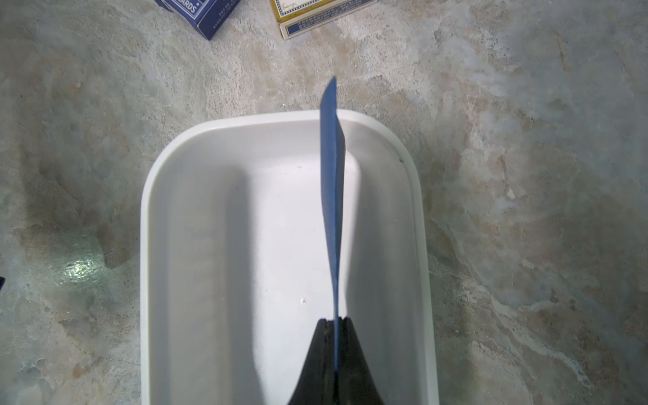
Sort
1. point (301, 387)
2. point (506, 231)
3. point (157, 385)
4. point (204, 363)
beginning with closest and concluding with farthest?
point (301, 387) → point (157, 385) → point (204, 363) → point (506, 231)

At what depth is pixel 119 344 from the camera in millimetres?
199

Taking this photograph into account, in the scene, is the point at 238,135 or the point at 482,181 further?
the point at 482,181

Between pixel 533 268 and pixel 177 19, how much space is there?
36.5 cm

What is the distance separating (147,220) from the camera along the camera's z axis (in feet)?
0.420

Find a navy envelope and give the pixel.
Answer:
(333, 175)

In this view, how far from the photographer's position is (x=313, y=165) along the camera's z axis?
191mm

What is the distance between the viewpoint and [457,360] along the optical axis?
0.183 metres

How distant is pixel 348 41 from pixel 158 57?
173mm

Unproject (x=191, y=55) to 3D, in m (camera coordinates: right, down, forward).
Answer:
(-0.125, -0.121, 0.204)

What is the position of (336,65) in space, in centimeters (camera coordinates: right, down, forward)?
(0.6, -10.8, 19.6)

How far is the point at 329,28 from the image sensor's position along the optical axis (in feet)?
0.649

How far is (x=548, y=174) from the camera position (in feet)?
0.599

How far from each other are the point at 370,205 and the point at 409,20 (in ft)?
0.496

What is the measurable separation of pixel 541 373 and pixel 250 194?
27.0 cm

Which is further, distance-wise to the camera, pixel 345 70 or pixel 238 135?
pixel 345 70

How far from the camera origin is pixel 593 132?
18.1 cm

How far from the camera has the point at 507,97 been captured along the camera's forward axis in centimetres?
18.6
